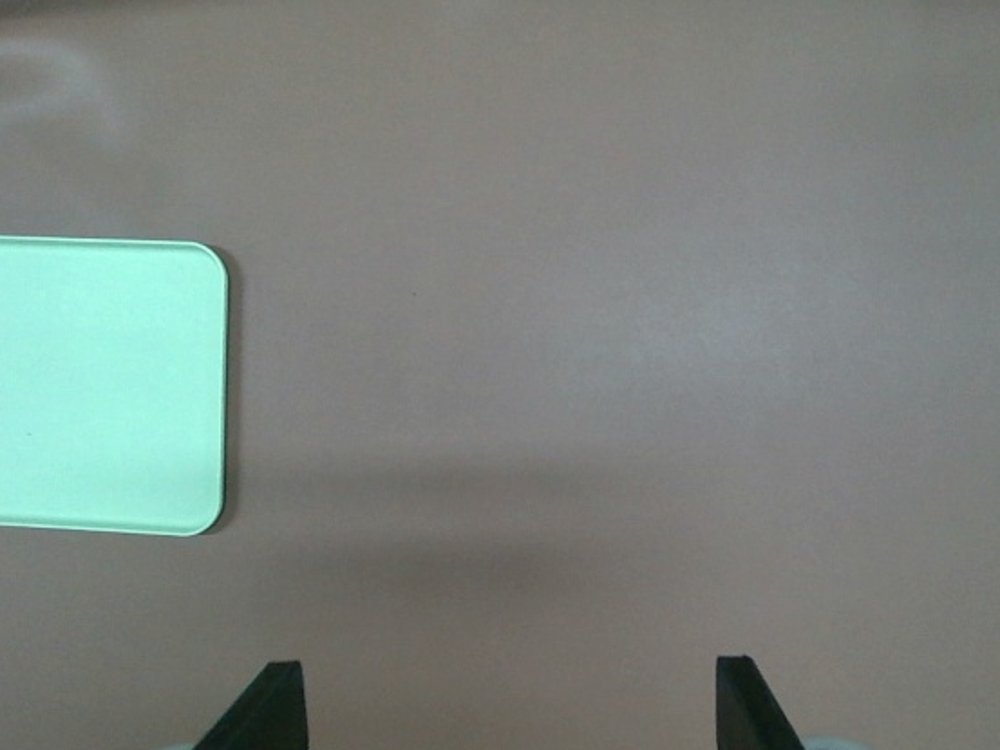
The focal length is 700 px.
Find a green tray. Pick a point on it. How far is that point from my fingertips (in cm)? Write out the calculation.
Where the fingertips would meet: pixel (511, 669), depth ≈ 16.4 cm
Green tray: pixel (102, 335), depth ≈ 63.4 cm
Ahead = object depth - fingertip depth = 63.4 - 16.4 = 47.0 cm
Right of the fingertips ≈ -40.6 cm
Down from the fingertips ≈ -13.3 cm
Distance = sqrt(ahead^2 + right^2 + down^2) = sqrt(47.0^2 + (-40.6)^2 + (-13.3)^2) = 63.5 cm
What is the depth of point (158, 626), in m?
0.645
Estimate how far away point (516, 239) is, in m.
0.610
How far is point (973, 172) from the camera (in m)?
0.582
